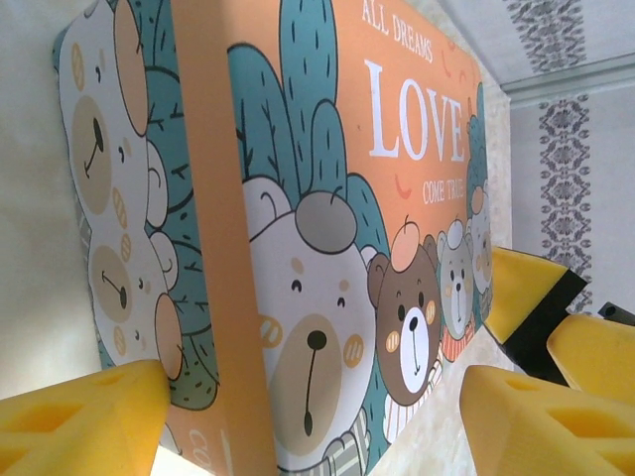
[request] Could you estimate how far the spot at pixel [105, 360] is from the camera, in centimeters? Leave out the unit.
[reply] 11.4
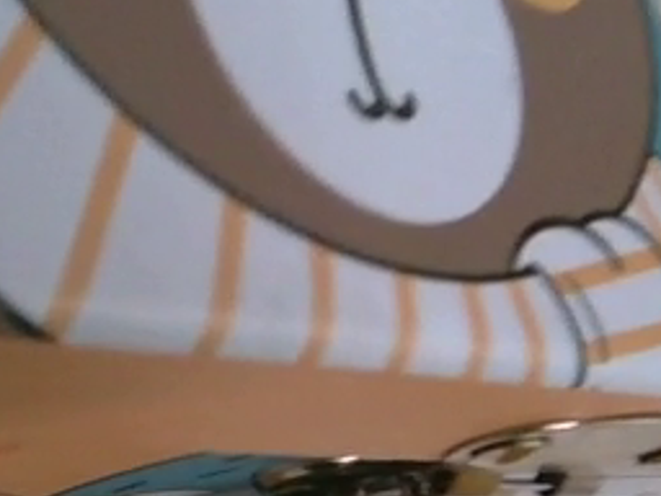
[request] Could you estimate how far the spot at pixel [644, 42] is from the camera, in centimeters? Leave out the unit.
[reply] 7.5
